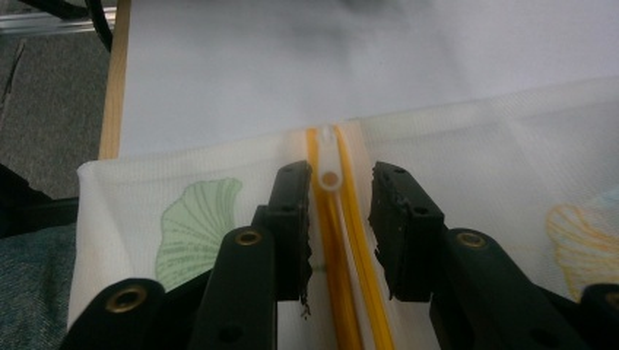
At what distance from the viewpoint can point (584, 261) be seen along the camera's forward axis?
10.9 cm

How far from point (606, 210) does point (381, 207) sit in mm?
95

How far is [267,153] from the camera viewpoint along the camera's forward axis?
0.125 meters

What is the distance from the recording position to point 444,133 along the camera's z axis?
13.1 centimetres

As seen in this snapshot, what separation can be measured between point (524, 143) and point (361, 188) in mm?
78

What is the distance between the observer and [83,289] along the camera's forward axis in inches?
3.62

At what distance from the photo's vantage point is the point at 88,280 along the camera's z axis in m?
0.093

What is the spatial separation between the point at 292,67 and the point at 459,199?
0.295 feet

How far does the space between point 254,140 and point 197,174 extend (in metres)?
0.026

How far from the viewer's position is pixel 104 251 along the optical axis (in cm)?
11.0

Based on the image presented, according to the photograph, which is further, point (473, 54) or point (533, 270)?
point (473, 54)

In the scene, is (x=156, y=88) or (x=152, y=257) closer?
(x=152, y=257)

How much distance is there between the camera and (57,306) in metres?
0.176

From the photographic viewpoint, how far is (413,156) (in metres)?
0.127

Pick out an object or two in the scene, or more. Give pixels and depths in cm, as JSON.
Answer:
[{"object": "zipper", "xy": [351, 290], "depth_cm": 8.7}]

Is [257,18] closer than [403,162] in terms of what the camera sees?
No

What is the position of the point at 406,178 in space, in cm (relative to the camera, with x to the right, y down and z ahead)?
(2.6, 0.1, 8.6)

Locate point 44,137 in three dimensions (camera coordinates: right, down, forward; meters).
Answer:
(-0.733, -0.102, 0.873)
